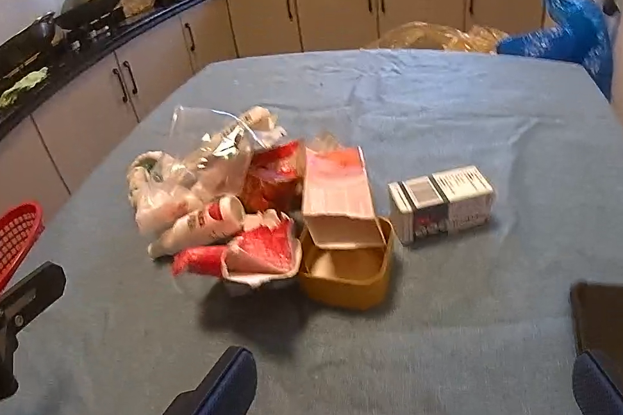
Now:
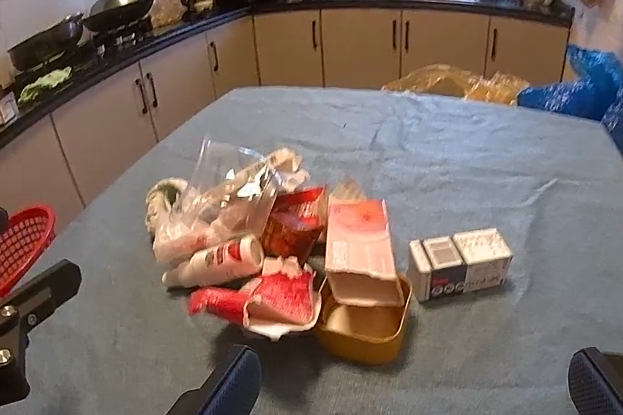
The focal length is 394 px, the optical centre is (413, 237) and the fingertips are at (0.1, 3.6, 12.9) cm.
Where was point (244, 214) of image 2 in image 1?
[223, 176]
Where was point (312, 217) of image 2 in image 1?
[291, 171]
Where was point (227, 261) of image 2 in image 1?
[208, 222]
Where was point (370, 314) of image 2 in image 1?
[352, 257]
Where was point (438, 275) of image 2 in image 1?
[420, 215]
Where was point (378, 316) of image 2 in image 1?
[361, 258]
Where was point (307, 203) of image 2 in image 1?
[285, 158]
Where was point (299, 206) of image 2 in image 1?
[277, 162]
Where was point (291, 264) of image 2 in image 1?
[271, 216]
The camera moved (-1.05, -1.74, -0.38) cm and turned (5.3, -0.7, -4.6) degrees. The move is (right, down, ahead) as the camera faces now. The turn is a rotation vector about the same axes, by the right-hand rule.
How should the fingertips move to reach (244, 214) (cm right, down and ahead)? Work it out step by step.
Same point in image 1: (223, 176)
Lens distortion: too large to triangulate
Estimated depth: about 32.8 cm
Right of the camera: about -15.1 cm
Down from the camera: about -2.0 cm
Offset = (right, down, depth) - fingertips = (-15.1, -2.0, 32.8) - (0.1, 3.6, 12.9) = (-15.2, -5.6, 19.9) cm
Would the fingertips close on that exact spot? no
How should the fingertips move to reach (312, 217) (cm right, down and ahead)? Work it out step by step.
Same point in image 1: (291, 171)
Lens distortion: too large to triangulate
Estimated depth: about 34.0 cm
Right of the camera: about -8.9 cm
Down from the camera: about -1.7 cm
Offset = (right, down, depth) - fingertips = (-8.9, -1.7, 34.0) - (0.1, 3.6, 12.9) = (-9.0, -5.3, 21.1) cm
Would the fingertips close on that exact spot? no
